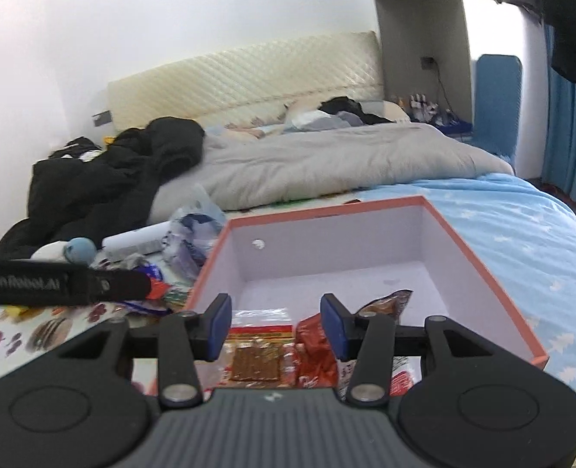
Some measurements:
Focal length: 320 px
Q1. Quick one: depth of the red packet located at 314,346? In centimetres, please. Roughly is fine. (Use missing if it's out of view.)
A1. 32 centimetres

Q2. Which is nearer in depth, the spot at 218,445 or the spot at 85,62?
A2. The spot at 218,445

Q3. I want to know how far the spot at 283,66 is from the brown packet located at 385,303. In centimetres, please. Roughly is fine. (Use missing if it's out of view.)
A3. 182 centimetres

Q4. How far is the spot at 286,261 away from the spot at 140,84? In centimetres, please. Roughly is fine.
A4. 188 centimetres

